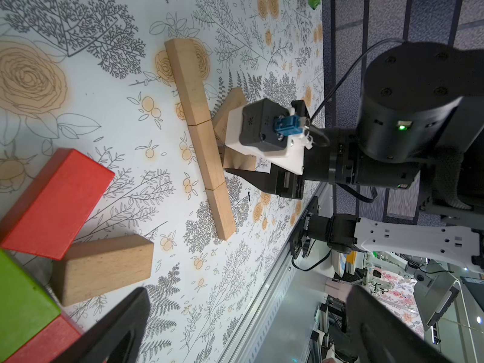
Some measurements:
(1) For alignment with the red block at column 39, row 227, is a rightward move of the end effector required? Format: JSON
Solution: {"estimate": false}
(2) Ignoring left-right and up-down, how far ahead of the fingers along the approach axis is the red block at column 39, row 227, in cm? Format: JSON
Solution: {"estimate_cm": 3.0}
